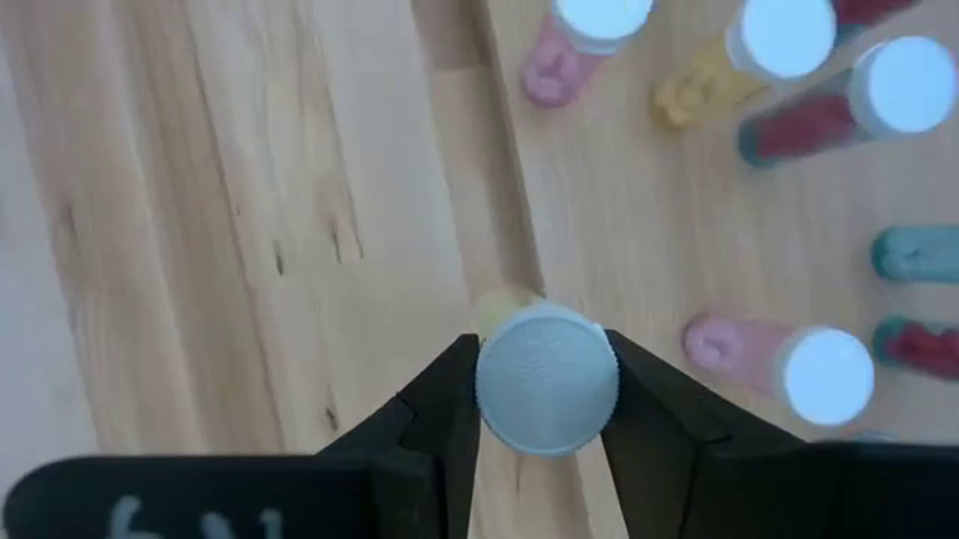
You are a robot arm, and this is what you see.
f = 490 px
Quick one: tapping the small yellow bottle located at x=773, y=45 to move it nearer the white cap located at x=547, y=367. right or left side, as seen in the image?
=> right
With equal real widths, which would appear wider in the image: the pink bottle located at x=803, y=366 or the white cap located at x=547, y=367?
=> the white cap
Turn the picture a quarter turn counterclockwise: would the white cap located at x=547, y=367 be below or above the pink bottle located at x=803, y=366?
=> below
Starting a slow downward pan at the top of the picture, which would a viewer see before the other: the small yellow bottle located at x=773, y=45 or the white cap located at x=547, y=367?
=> the small yellow bottle
